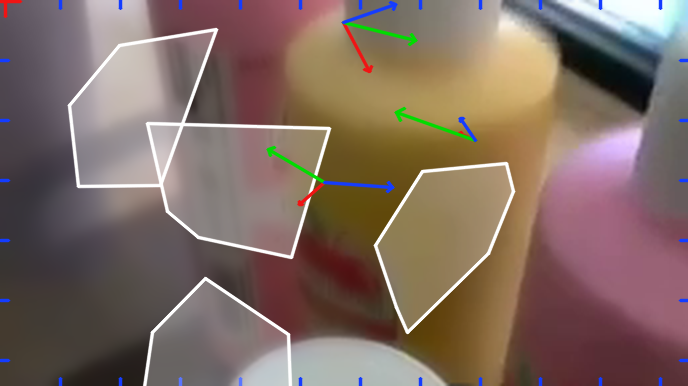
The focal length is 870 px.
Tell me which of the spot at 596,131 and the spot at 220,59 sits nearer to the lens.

the spot at 220,59

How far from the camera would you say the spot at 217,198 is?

~22.5 cm

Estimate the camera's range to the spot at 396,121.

~14.3 cm

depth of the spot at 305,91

~15.0 cm

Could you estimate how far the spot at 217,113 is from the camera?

~20.8 cm

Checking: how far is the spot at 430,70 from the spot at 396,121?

~1.0 cm

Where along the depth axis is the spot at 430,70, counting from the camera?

~14.5 cm

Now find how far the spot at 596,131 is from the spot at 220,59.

~22.8 cm

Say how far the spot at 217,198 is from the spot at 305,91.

~8.1 cm

